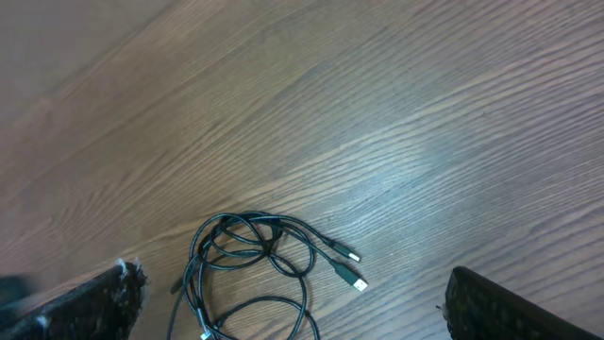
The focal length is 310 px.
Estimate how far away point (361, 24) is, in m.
0.408
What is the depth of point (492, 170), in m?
0.327
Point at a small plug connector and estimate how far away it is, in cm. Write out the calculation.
Pixel: (344, 272)
Edge pixels: (331, 262), (364, 288)
Size in the image = √((364 − 331)² + (288 − 262)²) = 42 px
True size ≈ 4.6 cm
Depth = focal length × true size ÷ size in the image = 310 × 4.6 ÷ 42 = 34.0 cm
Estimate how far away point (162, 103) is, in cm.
50.0
